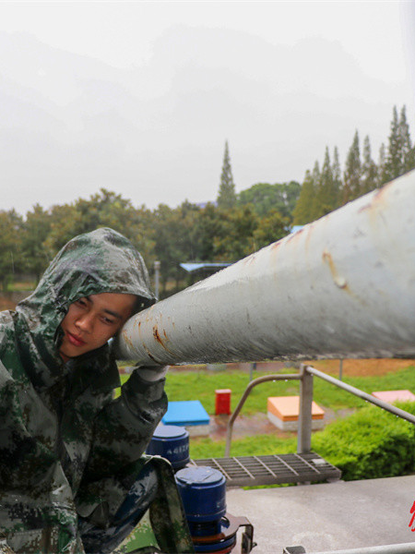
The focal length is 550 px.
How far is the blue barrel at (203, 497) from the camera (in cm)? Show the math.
Edges: (200, 466), (200, 522)
Actual size ≈ 30.4 cm
Size in the image = 522 − 466 = 56 px
Distance = focal length × actual size ÷ size in the image = 550 × 30.4 ÷ 56 = 298.6 cm
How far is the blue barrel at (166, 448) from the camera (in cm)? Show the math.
Edges: (175, 425), (175, 470)
Actual size ≈ 27.0 cm
Size in the image = 470 − 425 = 45 px
Distance = focal length × actual size ÷ size in the image = 550 × 27.0 ÷ 45 = 330.0 cm
